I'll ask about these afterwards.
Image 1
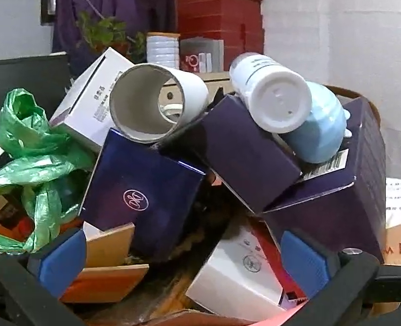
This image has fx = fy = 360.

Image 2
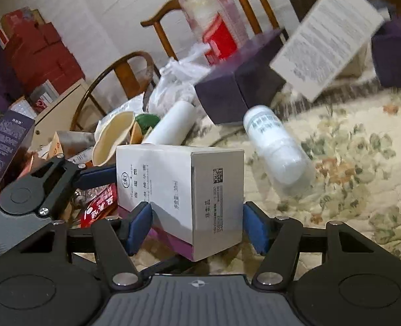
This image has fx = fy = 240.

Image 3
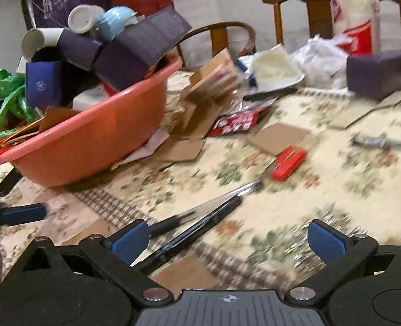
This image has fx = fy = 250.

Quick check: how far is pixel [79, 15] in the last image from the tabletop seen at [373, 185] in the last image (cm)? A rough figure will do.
Approx. 35 cm.
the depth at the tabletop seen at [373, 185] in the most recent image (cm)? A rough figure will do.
Approx. 18 cm.
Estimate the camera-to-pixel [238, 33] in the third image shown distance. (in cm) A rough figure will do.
Approx. 140 cm.
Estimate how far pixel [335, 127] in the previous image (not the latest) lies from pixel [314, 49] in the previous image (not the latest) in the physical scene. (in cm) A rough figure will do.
Approx. 8 cm.
